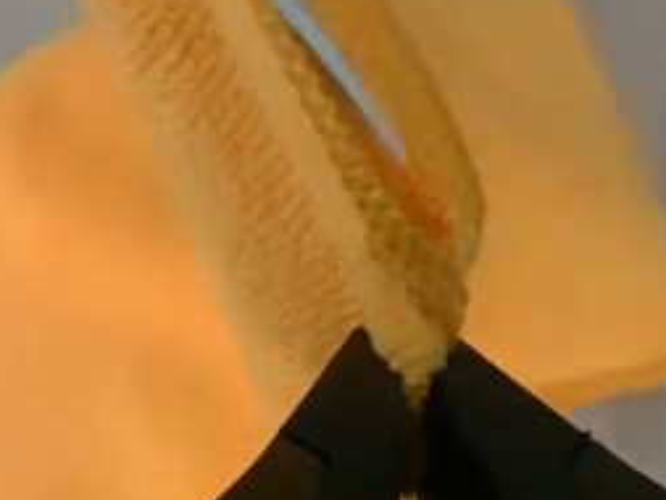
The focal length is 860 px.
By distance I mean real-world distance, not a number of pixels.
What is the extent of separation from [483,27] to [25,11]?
0.421 ft

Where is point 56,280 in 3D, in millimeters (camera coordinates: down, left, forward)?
(8, 74, 227)

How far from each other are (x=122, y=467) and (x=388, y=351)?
144 millimetres

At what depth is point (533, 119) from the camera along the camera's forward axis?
0.220 meters

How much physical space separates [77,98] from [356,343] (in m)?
0.155

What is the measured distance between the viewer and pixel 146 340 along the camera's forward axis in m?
0.224

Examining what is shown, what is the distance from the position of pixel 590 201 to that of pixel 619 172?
0.036 feet

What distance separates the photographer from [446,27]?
22.2 centimetres

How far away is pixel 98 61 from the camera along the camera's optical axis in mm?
231

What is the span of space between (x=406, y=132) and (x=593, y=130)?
0.124 m

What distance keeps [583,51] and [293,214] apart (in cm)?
13.9

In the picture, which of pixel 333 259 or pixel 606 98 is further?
pixel 606 98

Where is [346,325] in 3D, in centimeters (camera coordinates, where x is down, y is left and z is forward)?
(1.0, -0.2, 11.0)

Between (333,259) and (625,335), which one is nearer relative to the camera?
(333,259)

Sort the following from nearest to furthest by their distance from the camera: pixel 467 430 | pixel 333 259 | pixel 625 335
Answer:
1. pixel 467 430
2. pixel 333 259
3. pixel 625 335

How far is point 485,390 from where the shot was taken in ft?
0.290

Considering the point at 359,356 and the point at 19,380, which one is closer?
the point at 359,356

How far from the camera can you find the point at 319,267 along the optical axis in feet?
0.365

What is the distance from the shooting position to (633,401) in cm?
21.6

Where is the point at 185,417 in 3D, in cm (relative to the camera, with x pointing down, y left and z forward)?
(4.3, 3.8, 22.1)

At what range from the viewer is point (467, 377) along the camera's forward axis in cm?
9.1

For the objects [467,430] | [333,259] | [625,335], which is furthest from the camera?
[625,335]

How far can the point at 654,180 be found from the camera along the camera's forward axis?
0.220 meters
